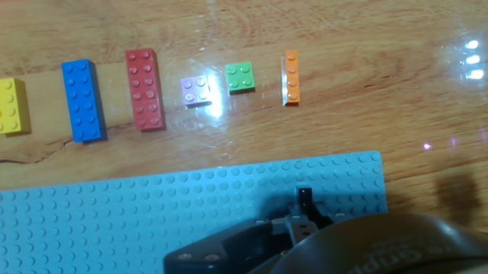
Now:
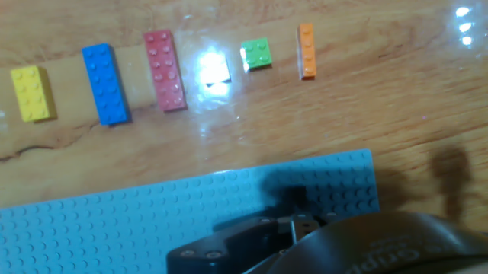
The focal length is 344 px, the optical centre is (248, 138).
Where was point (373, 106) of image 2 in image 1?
[357, 137]
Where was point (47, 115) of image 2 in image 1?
[20, 129]
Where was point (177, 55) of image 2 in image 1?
[159, 75]
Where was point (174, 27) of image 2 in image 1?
[159, 46]
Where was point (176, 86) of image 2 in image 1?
[154, 105]
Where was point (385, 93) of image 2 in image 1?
[370, 124]
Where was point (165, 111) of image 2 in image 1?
[141, 130]
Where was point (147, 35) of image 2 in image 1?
[129, 53]
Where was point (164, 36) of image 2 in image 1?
[146, 55]
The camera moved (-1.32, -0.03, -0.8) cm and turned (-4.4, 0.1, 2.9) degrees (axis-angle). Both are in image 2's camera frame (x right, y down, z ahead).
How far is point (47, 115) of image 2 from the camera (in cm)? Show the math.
Match in image 1: (20, 129)
Lens distortion: small
Without the rotation = (20, 129) rotated by (4.4, -0.1, -2.9) degrees = (17, 114)
Disparity in x = 17 - 47 = -30 px
Pixels from centre = 17 - 248 = -231 px
Depth = (focal length * move right - pixels from centre * move ahead) / disparity = (344 * (-1.32) - (-231) * (-0.8)) / (-30) = (-454.08 - 184.8) / (-30) = -638.88 / (-30) = 21.3 cm
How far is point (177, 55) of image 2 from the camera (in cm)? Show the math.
Match in image 1: (159, 75)
Lens distortion: small
Without the rotation = (159, 75) rotated by (4.4, -0.1, -2.9) degrees = (153, 52)
Disparity in x = 153 - 177 = -24 px
Pixels from centre = 153 - 248 = -95 px
Depth = (focal length * move right - pixels from centre * move ahead) / disparity = (344 * (-1.32) - (-95) * (-0.8)) / (-24) = (-454.08 - 76) / (-24) = -530.08 / (-24) = 22.1 cm
